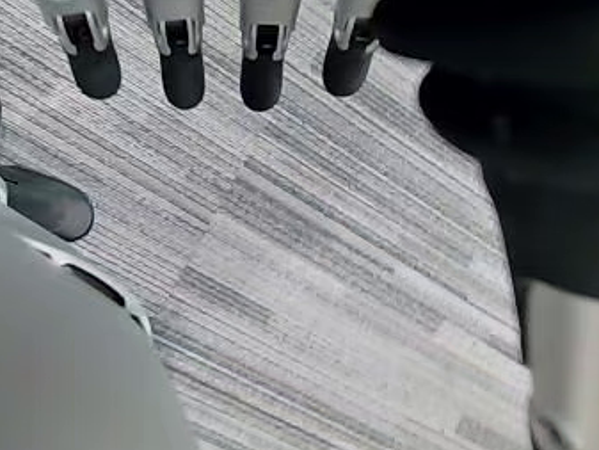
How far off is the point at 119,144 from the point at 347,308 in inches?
13.13

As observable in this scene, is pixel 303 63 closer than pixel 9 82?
No

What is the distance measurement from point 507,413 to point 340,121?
0.463 metres

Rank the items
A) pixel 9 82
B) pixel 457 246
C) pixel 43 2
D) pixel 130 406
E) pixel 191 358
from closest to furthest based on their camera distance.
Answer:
pixel 43 2, pixel 130 406, pixel 9 82, pixel 191 358, pixel 457 246

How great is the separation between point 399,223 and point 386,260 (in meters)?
0.049

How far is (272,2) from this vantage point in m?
0.152

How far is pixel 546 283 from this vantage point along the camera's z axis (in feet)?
0.242

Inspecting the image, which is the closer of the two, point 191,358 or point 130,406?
point 130,406

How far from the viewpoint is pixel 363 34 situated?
148mm

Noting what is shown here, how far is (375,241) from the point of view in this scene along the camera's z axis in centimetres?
69.7

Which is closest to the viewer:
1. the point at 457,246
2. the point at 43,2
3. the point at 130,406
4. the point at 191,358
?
the point at 43,2

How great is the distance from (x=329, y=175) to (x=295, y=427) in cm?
31.3

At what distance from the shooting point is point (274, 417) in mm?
677

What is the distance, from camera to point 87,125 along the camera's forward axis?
572 millimetres

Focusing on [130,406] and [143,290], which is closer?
[130,406]

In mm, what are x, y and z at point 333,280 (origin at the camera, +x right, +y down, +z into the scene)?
(40, 68, 684)

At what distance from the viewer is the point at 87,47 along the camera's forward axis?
0.477 feet

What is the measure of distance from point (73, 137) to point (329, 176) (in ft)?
0.960

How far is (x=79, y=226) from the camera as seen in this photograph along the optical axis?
56.2 centimetres

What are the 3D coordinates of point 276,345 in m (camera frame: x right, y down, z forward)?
(-0.029, 0.147, 0.669)

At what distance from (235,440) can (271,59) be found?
1.911ft

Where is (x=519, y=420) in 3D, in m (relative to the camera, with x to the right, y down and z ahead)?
(0.301, 0.270, 0.794)

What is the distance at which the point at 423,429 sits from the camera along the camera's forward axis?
0.747 meters
